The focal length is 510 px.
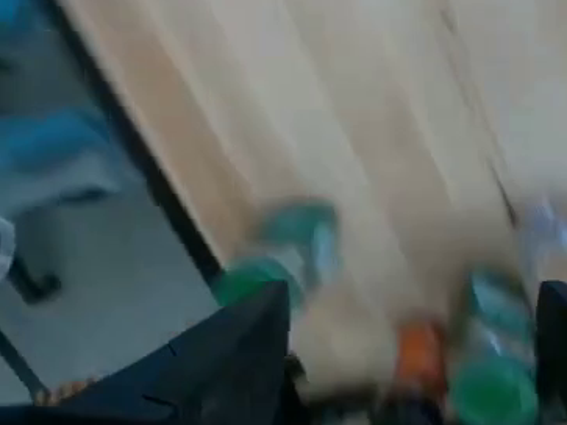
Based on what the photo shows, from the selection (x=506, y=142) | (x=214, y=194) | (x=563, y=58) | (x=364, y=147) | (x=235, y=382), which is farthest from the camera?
(x=214, y=194)

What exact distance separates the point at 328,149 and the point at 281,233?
0.067 metres

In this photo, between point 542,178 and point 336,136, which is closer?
point 542,178

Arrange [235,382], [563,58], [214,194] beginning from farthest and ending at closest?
[214,194], [563,58], [235,382]

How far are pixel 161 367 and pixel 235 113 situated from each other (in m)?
0.301

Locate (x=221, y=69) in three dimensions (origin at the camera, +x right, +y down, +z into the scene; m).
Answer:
(-0.040, -0.096, 0.349)

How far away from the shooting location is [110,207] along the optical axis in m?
1.102

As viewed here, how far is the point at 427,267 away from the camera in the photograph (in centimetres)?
35.1

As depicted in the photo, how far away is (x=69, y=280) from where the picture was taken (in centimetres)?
123.3

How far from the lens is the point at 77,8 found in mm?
369

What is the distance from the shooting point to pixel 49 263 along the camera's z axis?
1231mm

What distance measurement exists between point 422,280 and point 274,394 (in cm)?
28.0

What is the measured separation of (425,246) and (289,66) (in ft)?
0.500

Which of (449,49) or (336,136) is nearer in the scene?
(449,49)

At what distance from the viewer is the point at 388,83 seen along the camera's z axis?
31.3cm

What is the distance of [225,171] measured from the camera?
378 millimetres

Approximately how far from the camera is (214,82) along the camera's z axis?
1.162 ft

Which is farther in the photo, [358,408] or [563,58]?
[358,408]

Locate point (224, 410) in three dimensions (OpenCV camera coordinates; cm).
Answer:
(-0.8, 2.8, 7.3)

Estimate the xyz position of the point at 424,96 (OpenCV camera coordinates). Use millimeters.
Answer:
(88, -73, 307)

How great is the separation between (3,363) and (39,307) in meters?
0.272

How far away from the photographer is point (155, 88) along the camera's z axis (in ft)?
1.219

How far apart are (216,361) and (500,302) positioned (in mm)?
277
